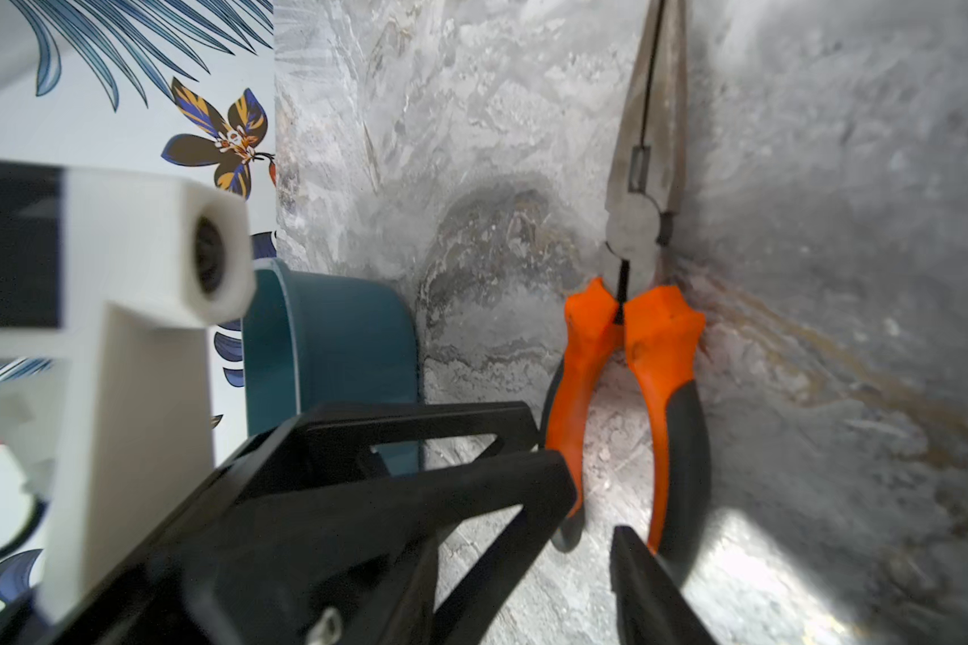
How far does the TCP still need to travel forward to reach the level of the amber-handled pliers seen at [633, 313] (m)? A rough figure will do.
0.03m
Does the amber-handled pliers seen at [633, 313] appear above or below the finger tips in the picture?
above
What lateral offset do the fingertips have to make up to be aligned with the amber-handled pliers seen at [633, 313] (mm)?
26mm to the right
